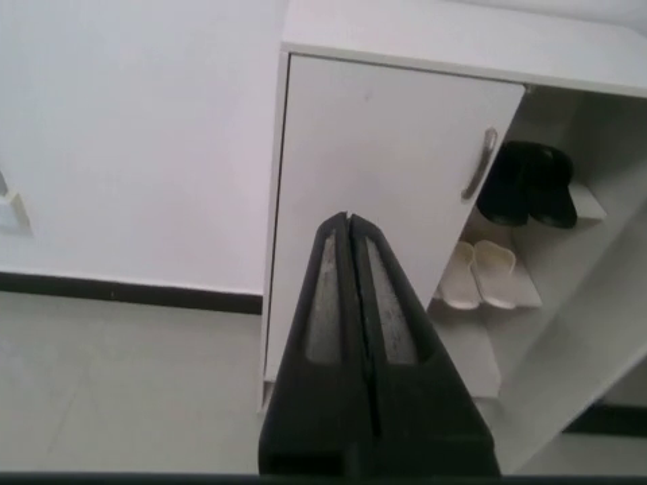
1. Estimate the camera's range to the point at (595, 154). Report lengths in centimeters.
69.0 centimeters
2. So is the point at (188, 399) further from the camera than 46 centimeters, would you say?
yes
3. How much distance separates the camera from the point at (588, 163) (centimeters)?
70.2 centimeters
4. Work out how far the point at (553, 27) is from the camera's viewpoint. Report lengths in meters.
0.594 meters
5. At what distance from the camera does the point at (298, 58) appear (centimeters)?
41.3 centimeters
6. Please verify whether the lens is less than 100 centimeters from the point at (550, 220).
yes
